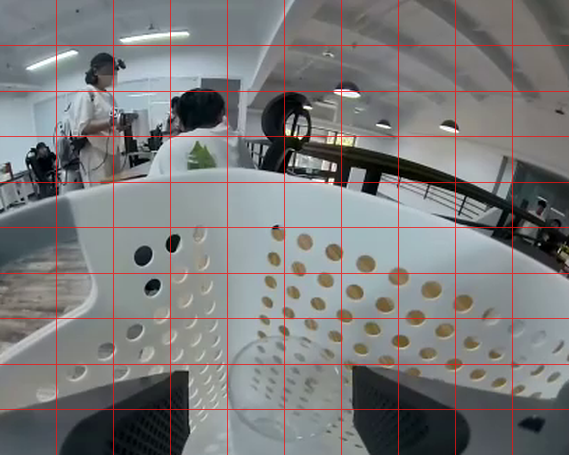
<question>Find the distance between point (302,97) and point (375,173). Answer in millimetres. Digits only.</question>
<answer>446</answer>
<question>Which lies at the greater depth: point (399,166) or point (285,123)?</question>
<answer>point (399,166)</answer>
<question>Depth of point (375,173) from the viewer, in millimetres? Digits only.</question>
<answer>906</answer>
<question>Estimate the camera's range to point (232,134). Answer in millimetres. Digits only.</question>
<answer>786</answer>
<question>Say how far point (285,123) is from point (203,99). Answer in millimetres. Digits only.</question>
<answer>357</answer>
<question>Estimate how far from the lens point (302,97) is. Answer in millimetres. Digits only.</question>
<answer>685</answer>
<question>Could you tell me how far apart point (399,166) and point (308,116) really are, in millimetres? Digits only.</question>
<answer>482</answer>
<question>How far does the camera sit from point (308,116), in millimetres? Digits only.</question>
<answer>734</answer>
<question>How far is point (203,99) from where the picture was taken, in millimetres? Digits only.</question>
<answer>752</answer>
